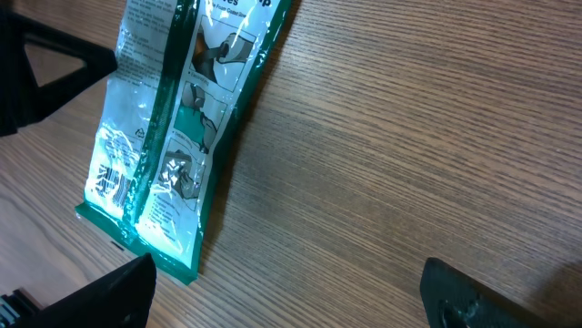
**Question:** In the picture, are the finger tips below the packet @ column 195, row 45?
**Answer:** Yes.

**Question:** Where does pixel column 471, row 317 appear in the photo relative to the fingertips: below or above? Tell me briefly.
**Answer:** Pixel column 471, row 317 appears below the fingertips in the photo.

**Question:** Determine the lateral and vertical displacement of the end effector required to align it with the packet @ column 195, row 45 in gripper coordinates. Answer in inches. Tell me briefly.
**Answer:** It's 2.8 inches to the left and 2.4 inches up.

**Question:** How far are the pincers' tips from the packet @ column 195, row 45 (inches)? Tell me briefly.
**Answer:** It's 7.3 inches.

